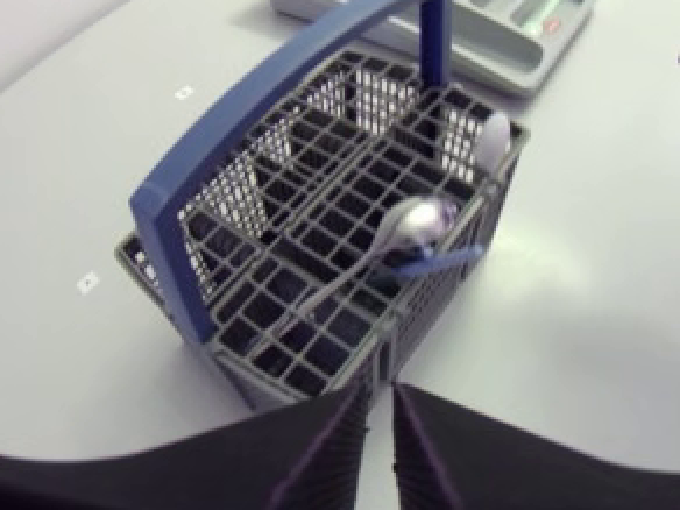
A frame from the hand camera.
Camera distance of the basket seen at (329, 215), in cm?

The camera is 27.8 cm from the basket seen at (329, 215).

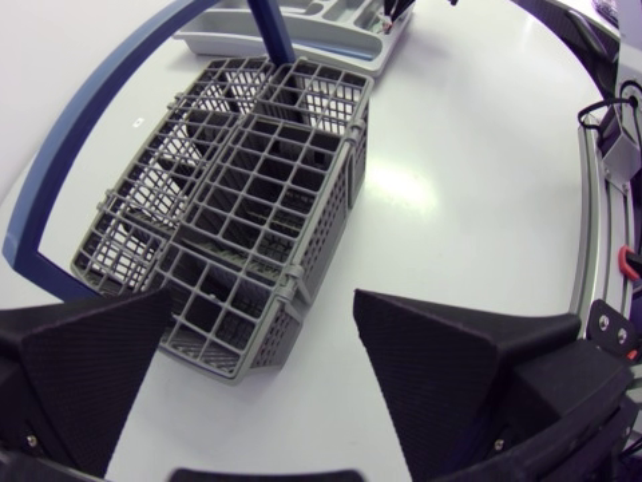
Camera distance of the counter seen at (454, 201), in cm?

The camera is 28.6 cm from the counter seen at (454, 201).

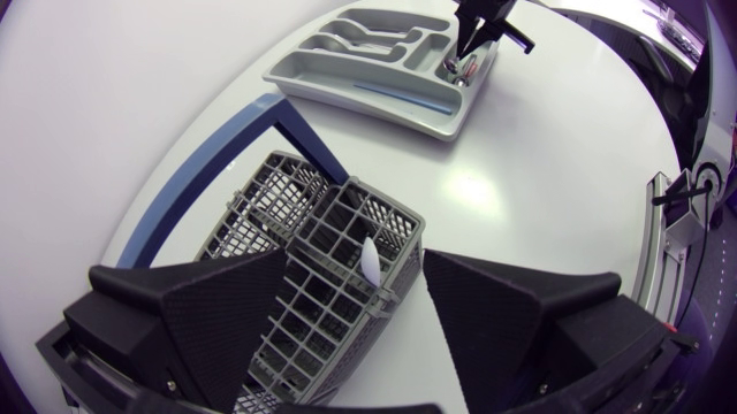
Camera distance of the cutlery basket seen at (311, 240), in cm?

The camera is 16.9 cm from the cutlery basket seen at (311, 240).

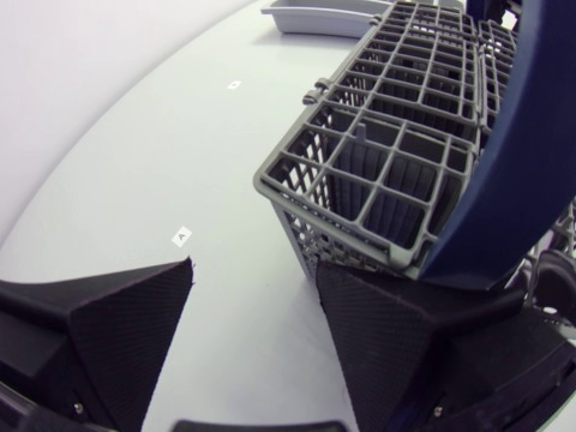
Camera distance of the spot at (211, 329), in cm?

The camera is 18.8 cm from the spot at (211, 329).

